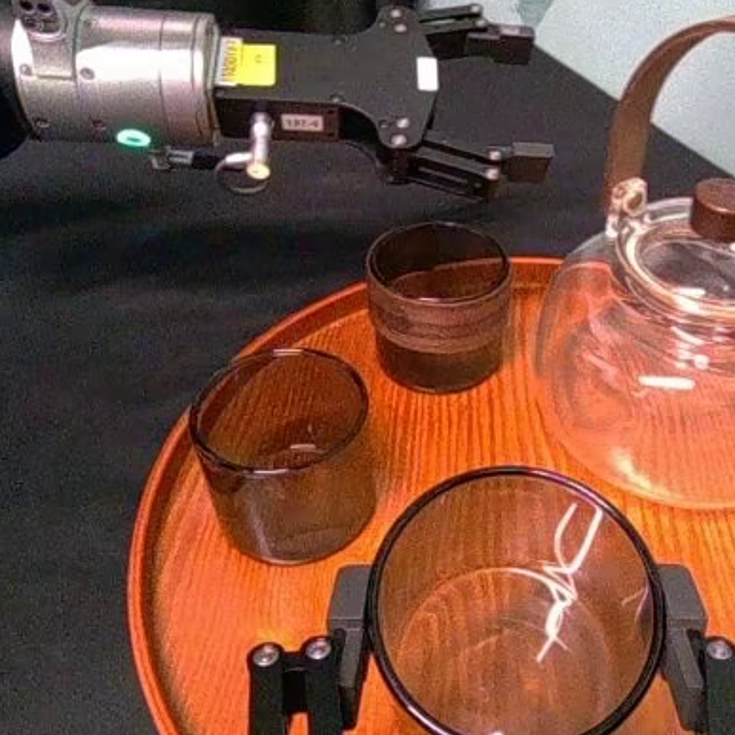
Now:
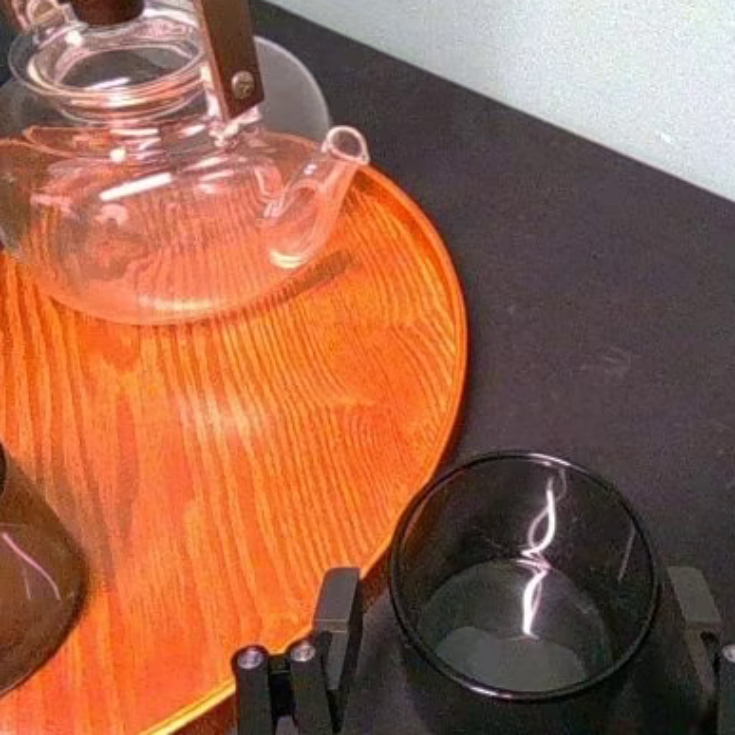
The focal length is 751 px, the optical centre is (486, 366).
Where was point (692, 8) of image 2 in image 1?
out of view
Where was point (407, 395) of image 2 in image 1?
out of view
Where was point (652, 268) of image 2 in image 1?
out of view
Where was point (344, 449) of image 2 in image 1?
out of view
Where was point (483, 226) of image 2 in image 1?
out of view
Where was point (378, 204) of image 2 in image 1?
out of view
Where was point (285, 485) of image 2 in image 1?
out of view
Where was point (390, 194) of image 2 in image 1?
out of view
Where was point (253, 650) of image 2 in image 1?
on the gripper
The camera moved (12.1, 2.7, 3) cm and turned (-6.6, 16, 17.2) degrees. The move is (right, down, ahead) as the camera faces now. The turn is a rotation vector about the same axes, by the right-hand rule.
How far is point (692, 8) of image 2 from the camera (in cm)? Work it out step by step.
In image 1: out of view, so can't triangulate
Depth ≈ 33.8 cm
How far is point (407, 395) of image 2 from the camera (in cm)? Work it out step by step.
In image 1: out of view, so can't triangulate
Depth ≈ 28.5 cm
